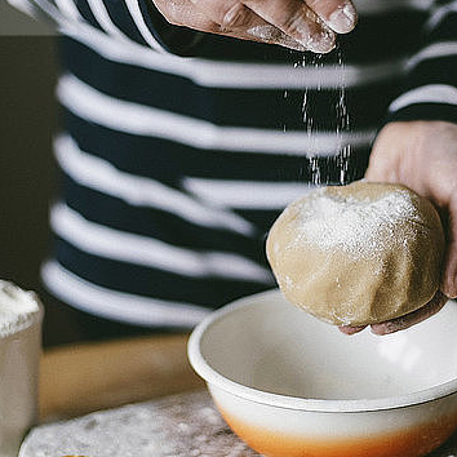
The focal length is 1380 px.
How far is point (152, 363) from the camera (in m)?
1.182
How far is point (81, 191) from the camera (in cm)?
128.4
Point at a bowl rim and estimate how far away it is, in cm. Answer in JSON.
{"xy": [342, 403], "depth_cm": 91.8}
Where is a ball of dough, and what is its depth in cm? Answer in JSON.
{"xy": [358, 252], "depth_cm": 94.9}
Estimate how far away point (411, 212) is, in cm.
96.9
